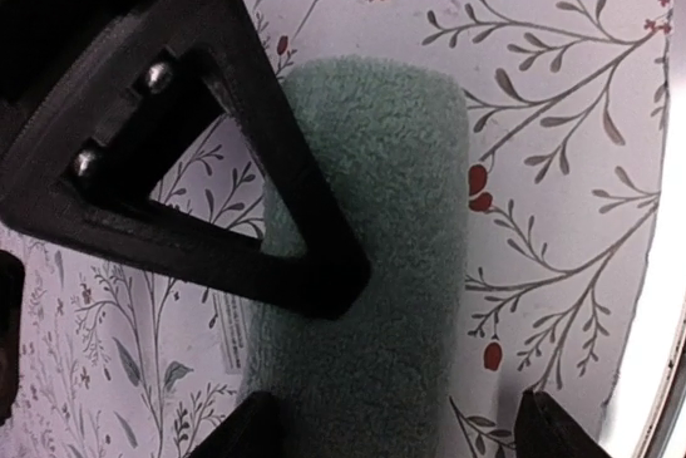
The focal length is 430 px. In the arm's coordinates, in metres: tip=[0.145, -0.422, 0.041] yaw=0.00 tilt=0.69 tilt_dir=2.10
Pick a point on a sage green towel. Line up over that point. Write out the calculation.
Sage green towel: at (358, 380)
Going straight down, the gripper lands at: (398, 414)
Offset right in the picture ≈ -0.008 m
Offset up in the picture ≈ 0.010 m
Picture right, in the arm's axes = (cos(yaw), sin(yaw)) = (cos(0.00), sin(0.00)) = (1.000, 0.000)
Picture up, in the arm's axes = (-sin(yaw), cos(yaw)) = (0.000, 1.000)
Move = offset right * picture right + offset up * picture up = -0.008 * (1.000, 0.000) + 0.010 * (0.000, 1.000) = (-0.008, 0.010) m
Goal = tip + move = (0.145, -0.422) + (-0.008, 0.010) = (0.137, -0.412) m
Distance to move = sqrt((-0.008)^2 + 0.010^2) = 0.013 m
Lined up already (within 0.02 m)? 0.013 < 0.02, so yes
